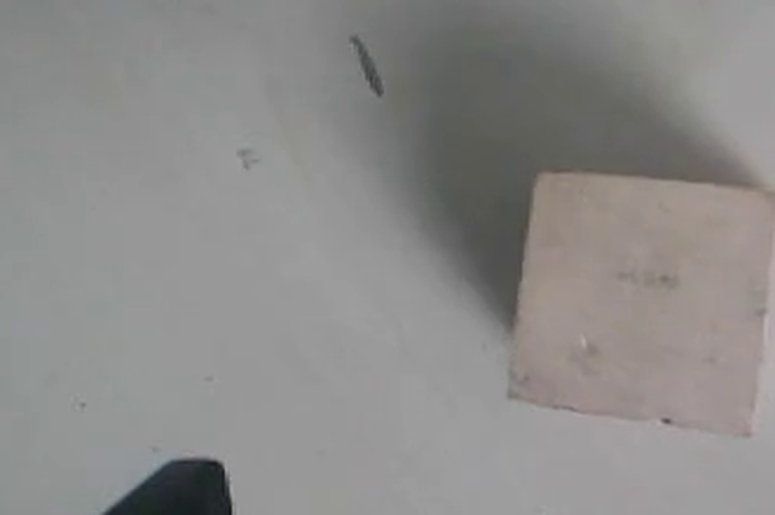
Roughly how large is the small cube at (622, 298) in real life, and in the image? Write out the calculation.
Actual size ~ 3.9 cm
Edge pixels: (520, 287), (767, 314)
Apparent size = sqrt((767 - 520)**2 + (314 - 287)**2) = 248 px
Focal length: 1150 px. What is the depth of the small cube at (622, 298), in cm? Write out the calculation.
Depth = focal length * actual size / apparent size = 1150 * 3.9 / 248 = 18.1 cm
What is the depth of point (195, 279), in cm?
24.3
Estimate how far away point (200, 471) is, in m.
0.112
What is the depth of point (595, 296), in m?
0.183
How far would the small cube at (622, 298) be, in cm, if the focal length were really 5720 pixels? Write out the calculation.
Depth = focal length * actual size / apparent size = 5720 * 3.9 / 248 = 90.0 cm
